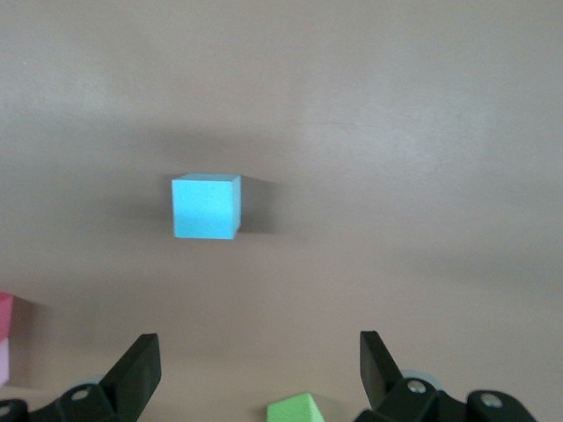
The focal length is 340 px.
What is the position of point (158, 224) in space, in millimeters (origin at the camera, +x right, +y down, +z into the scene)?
(-148, 14, 403)

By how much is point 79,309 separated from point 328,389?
1.106 feet

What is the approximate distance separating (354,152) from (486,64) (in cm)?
16.8

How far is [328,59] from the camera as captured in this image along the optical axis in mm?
364

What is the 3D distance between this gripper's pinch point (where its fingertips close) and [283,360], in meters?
0.306

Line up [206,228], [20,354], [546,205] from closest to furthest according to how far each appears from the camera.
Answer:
1. [206,228]
2. [546,205]
3. [20,354]

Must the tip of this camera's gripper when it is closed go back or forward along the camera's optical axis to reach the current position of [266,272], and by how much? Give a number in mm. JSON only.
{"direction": "forward", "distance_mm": 251}

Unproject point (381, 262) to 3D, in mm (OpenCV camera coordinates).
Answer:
(118, 61, 412)

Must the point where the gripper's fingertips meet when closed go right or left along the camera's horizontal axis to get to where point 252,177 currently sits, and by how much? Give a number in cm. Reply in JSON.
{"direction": "left", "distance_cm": 2.5}

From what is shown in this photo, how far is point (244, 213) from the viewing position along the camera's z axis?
1.310 feet

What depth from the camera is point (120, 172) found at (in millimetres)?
390

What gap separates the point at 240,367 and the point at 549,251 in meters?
0.411

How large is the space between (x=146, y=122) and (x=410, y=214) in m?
0.320

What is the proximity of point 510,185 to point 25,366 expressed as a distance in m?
0.647

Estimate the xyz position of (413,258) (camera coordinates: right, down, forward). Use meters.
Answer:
(0.158, 0.055, 0.411)

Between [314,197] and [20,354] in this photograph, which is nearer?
[314,197]

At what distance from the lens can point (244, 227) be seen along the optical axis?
1.323 ft

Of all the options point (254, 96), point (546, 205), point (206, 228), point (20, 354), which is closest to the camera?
point (206, 228)

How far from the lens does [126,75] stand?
0.368 m

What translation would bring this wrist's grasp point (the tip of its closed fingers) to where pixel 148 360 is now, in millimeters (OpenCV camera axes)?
(-44, 0, -28)

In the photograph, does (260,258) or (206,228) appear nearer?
(206,228)

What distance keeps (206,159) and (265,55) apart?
0.426ft

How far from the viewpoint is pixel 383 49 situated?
1.187 ft

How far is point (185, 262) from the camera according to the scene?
1.353 feet

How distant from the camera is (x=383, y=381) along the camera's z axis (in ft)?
0.377

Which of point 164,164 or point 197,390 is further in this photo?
point 197,390

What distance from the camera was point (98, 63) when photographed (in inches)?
14.38
